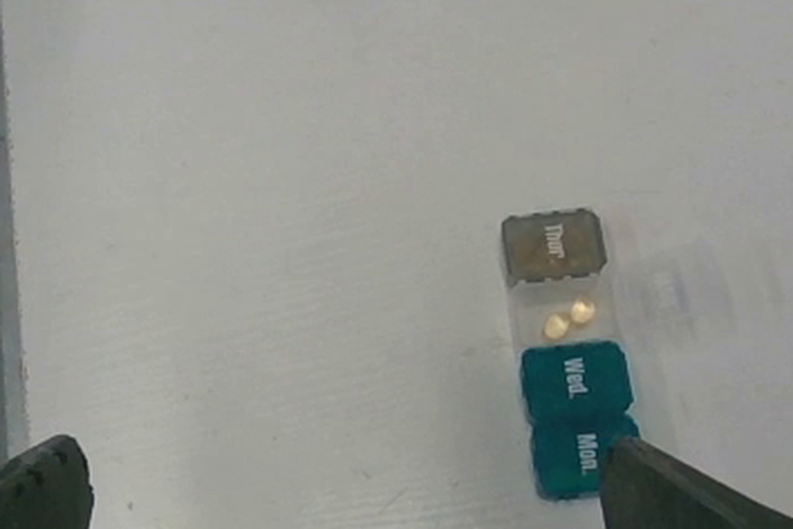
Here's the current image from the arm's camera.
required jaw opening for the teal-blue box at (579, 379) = 2.8 centimetres.
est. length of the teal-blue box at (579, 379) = 4.1 centimetres.
